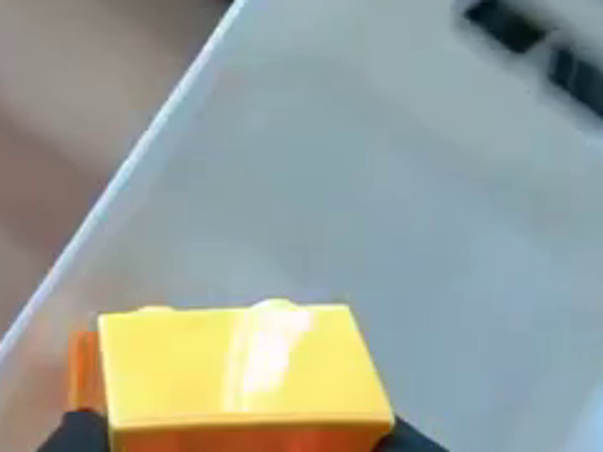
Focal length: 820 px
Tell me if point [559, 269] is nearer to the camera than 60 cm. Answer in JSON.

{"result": true}

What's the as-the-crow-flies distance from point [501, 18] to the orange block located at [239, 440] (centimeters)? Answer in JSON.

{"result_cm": 20}

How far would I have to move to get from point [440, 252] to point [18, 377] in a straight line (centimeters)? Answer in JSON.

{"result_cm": 13}

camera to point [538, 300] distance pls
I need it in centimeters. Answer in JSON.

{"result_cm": 27}

